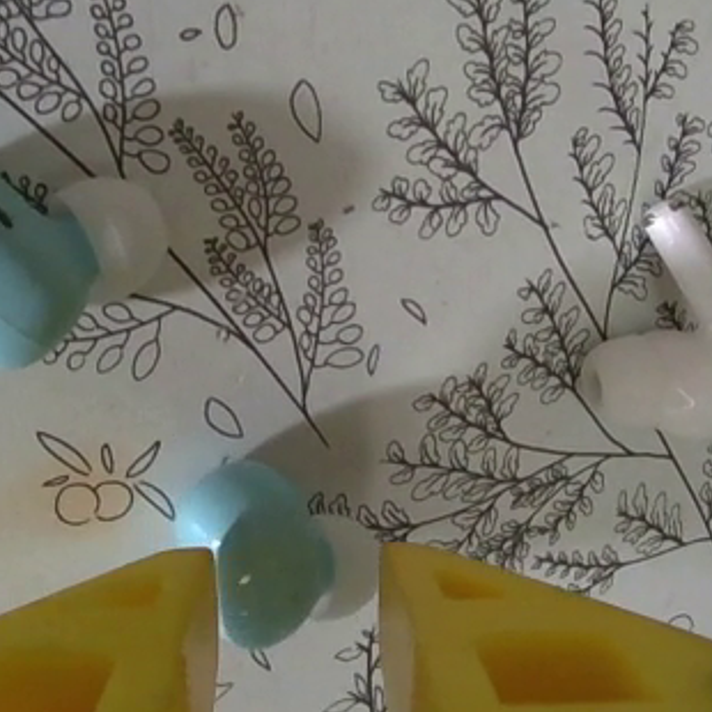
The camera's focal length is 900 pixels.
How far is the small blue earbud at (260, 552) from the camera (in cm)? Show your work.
Actual size ≈ 2.0 cm
Opposite edges: (220, 465), (295, 628)
Apparent size = √((295 - 220)² + (628 - 465)²) = 179 px
Depth = focal length × actual size / apparent size = 900 × 2.0 / 179 = 10.1 cm
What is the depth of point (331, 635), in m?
0.119
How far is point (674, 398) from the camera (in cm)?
11.7
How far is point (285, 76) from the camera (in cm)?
9.9
